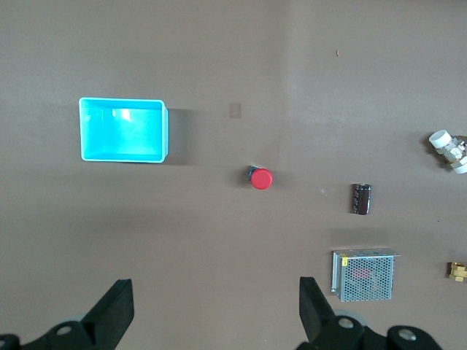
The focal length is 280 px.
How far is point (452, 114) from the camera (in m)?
0.575
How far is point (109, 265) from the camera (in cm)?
59.0
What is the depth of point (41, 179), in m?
0.558
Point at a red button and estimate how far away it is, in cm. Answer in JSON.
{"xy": [261, 176], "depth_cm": 50.7}
